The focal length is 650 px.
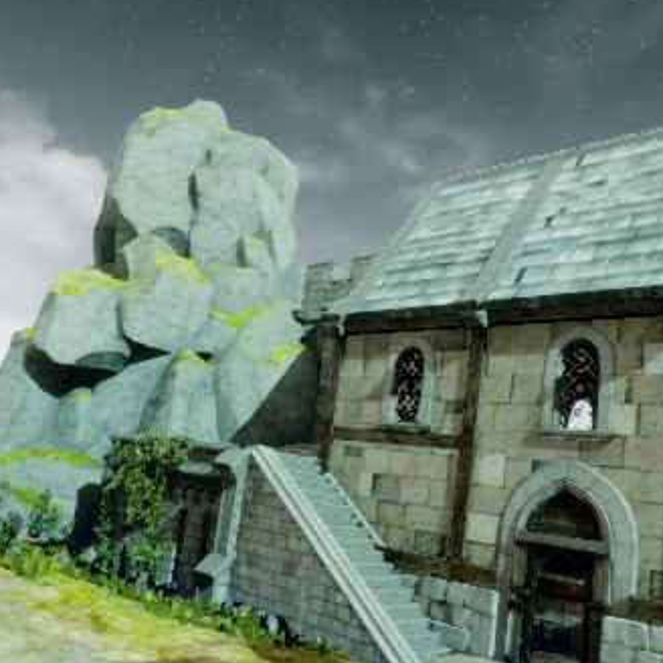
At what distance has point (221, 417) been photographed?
68.4 feet

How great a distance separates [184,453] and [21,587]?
17.3 ft

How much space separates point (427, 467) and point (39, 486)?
1222 cm

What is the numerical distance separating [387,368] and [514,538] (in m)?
5.13

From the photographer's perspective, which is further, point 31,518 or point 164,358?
point 164,358

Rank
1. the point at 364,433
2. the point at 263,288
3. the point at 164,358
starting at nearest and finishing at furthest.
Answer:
the point at 364,433, the point at 164,358, the point at 263,288

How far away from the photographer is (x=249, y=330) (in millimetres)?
22666

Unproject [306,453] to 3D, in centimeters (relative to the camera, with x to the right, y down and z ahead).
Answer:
(-81, 372, 1916)

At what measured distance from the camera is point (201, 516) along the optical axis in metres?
15.4

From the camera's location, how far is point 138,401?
21161 millimetres

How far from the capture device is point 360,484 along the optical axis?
1583 cm

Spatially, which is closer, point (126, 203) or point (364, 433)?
point (364, 433)

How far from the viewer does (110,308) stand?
20991 millimetres

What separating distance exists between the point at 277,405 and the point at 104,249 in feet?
40.1

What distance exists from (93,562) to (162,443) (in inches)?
132

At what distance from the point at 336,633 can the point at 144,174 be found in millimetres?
20579

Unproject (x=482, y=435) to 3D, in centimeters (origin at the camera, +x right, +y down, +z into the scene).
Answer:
(326, 233, 1433)

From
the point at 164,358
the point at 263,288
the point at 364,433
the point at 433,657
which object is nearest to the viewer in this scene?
the point at 433,657

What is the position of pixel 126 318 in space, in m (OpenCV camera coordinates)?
(-6.75, -0.38, 20.81)

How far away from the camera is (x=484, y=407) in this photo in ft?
47.6

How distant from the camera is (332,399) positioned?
16980 mm

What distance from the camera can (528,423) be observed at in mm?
13795

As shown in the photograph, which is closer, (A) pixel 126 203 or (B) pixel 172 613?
(B) pixel 172 613
